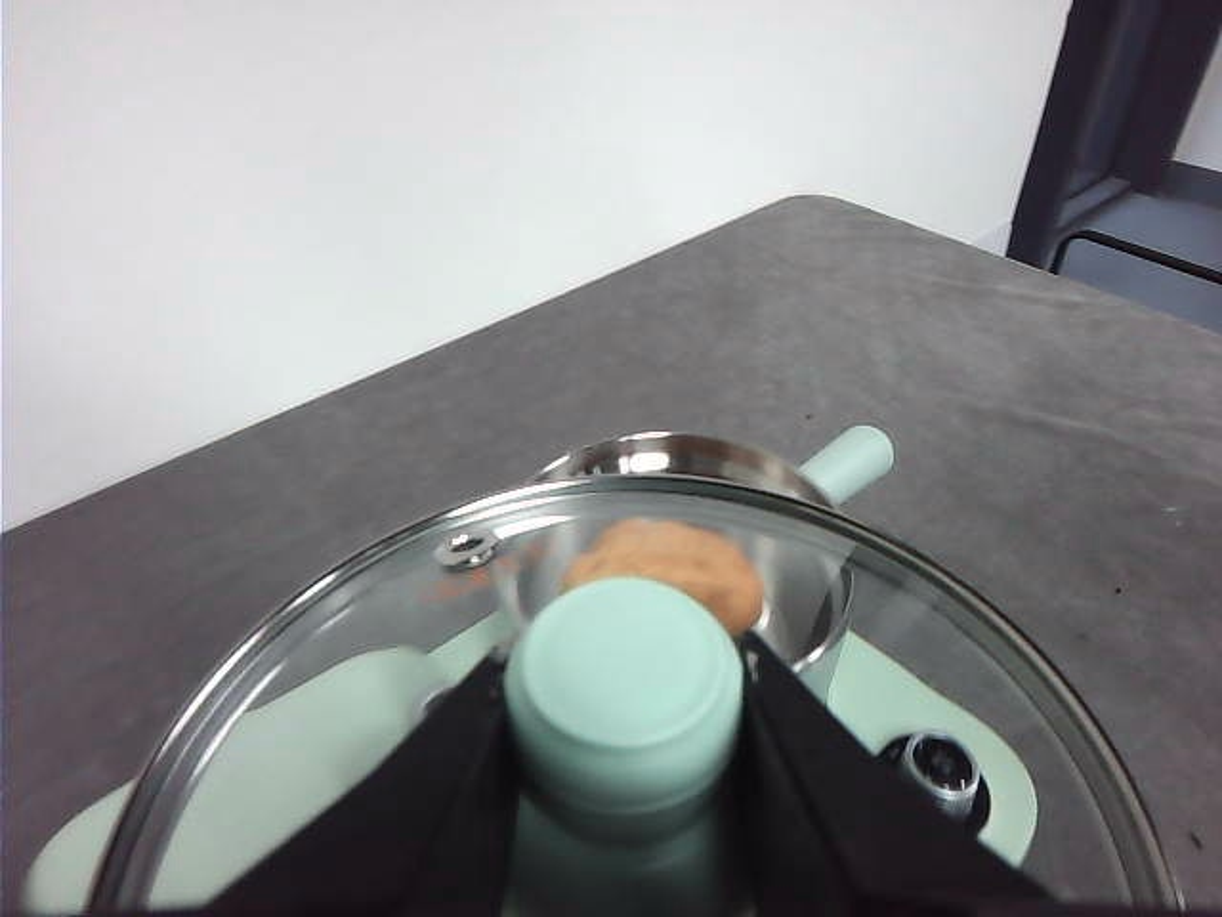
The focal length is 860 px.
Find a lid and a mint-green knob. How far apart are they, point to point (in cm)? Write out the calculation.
Lid: pixel (354, 679), depth ≈ 16.5 cm
Mint-green knob: pixel (625, 673), depth ≈ 10.6 cm
Difference across the image ≈ 5.4 cm
Depth difference = 16.5 − 10.6 = 5.9 cm
Distance = √(difference across the image² + depth difference²) = √(5.4² + 5.9²) = 8.0 cm
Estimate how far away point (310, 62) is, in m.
0.582
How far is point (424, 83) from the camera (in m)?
0.647
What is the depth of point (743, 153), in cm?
93.9
